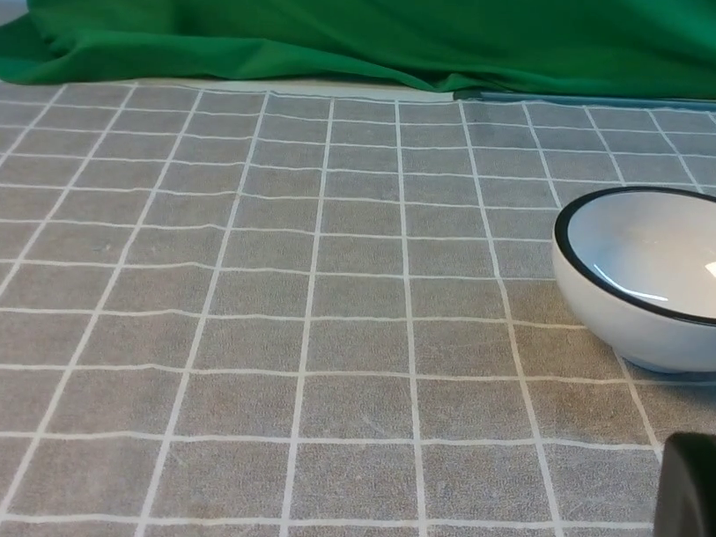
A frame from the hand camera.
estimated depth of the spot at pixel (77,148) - 50.4 cm
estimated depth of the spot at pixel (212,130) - 53.6 cm
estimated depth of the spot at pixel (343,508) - 27.9 cm
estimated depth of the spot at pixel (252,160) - 50.4 cm
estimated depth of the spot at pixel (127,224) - 43.3 cm
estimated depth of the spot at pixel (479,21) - 60.5 cm
